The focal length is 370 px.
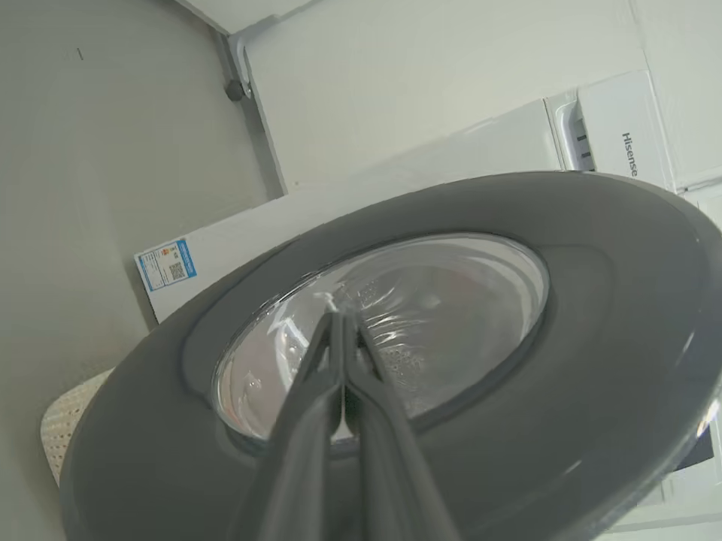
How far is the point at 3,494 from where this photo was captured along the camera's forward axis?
0.37 metres

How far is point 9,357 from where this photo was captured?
0.41 meters

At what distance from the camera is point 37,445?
16.28 inches

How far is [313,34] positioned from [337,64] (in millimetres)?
115

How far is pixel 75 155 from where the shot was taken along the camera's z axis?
57.5 cm

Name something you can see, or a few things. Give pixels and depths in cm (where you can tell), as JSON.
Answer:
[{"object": "small dark knob", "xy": [235, 91], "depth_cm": 110.3}, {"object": "open washing machine door", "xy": [620, 315]}]

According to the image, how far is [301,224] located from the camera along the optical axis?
0.53 m

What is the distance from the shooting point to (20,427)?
0.40 metres

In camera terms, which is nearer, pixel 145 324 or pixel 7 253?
pixel 7 253

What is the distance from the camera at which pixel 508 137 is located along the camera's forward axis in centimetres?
42.7

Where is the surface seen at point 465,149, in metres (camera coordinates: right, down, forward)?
(0.127, -0.148, 0.452)

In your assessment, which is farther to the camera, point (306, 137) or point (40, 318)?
point (306, 137)

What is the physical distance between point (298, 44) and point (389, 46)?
26.7cm

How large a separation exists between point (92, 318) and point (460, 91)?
92.1 centimetres

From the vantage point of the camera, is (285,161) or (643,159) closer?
(643,159)

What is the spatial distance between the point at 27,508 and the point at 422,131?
1.01 m

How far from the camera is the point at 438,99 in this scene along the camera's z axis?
0.94 m

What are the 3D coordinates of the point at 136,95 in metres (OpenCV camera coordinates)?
(-0.478, -0.373, 0.751)
